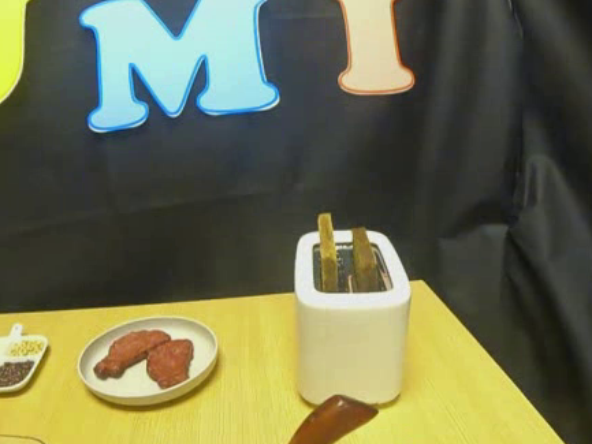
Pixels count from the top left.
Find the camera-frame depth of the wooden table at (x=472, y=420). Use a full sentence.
The camera's distance to the wooden table at (x=472, y=420) comes out to 0.419 meters.
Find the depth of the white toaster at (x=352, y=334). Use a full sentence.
The white toaster at (x=352, y=334) sits 0.438 meters from the camera.
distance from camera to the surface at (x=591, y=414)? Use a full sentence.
The distance from the camera to the surface at (x=591, y=414) is 0.672 meters.
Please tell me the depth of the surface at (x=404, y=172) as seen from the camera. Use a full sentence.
From the look of it, the surface at (x=404, y=172) is 0.923 meters from the camera.
